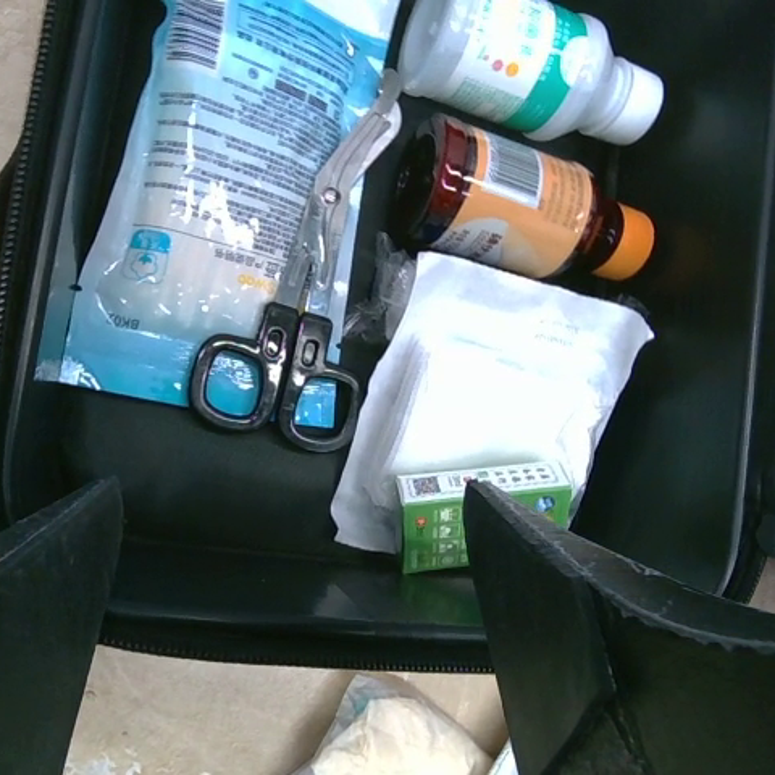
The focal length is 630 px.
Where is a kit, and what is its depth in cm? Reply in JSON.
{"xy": [711, 480], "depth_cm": 21.1}
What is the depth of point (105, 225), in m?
0.20
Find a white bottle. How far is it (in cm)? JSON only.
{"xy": [528, 65], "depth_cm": 23.2}
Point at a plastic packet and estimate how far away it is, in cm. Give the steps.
Pixel: (259, 87)
Endpoints: (125, 158), (301, 212)
Span in pixels = √((301 − 125)² + (212 − 158)²) = 184 px
Physical span ≈ 6.0 cm
Depth = focal length × physical span / span in pixels = 630 × 6.0 / 184 = 20.5 cm
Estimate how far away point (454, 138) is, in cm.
22.7
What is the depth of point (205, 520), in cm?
21.8
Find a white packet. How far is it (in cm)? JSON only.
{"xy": [502, 370], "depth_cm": 22.0}
